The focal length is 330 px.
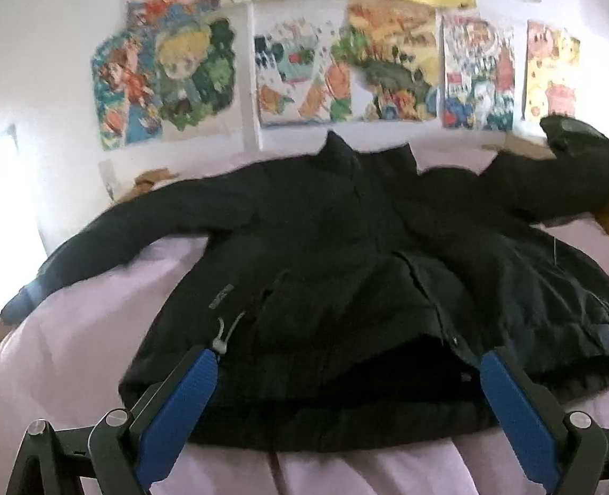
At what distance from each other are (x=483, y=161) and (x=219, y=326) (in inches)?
29.47

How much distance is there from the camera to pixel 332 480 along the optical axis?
15.5 centimetres

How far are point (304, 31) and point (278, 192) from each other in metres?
0.53

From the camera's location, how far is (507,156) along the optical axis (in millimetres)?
580

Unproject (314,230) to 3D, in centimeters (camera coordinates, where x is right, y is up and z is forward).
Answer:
(1.5, 2.6, 49.5)

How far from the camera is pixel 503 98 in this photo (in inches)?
32.03

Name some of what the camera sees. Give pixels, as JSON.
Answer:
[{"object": "black jacket", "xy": [344, 269]}]

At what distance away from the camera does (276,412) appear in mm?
174

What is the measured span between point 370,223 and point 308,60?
0.57 meters

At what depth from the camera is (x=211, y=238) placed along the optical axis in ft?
1.47

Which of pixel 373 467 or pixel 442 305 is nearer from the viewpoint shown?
pixel 373 467

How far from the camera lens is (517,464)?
14.7cm

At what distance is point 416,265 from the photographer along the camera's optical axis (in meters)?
0.25

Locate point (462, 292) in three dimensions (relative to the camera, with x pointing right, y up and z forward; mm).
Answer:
(122, -35, 229)

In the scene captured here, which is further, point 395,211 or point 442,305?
point 395,211

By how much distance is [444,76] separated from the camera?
0.80 metres

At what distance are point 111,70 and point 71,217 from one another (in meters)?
0.56

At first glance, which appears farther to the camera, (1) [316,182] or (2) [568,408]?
(1) [316,182]
